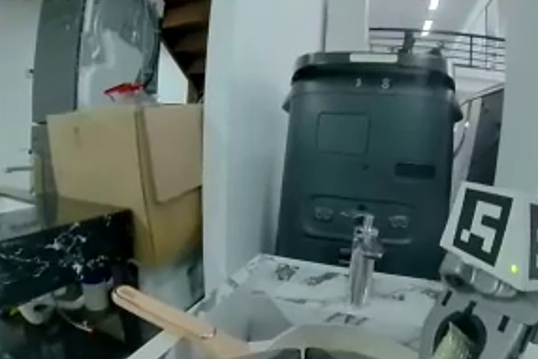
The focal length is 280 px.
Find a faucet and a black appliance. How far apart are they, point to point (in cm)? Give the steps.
Faucet: at (365, 254), depth ≈ 49.8 cm
Black appliance: at (377, 170), depth ≈ 86.6 cm
Offset in the image plane ≈ 23.6 cm
Depth offset = 86.6 - 49.8 = 36.8 cm
Total distance = √(offset in the image plane² + depth offset²) = √(23.6² + 36.8²) = 43.7 cm
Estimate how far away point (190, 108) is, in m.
0.838
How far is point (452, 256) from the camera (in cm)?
22.5
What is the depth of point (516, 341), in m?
0.170
